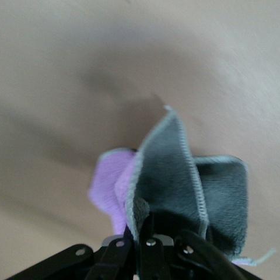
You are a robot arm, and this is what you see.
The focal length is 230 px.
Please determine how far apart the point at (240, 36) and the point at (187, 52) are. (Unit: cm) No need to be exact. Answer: 4 cm
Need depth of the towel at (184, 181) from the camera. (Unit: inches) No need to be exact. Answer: 7 in
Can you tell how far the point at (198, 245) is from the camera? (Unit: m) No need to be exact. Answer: 0.11 m
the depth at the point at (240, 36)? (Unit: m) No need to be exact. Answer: 0.16 m
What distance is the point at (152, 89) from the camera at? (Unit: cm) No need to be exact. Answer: 18 cm
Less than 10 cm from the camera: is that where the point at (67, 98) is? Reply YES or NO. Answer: NO
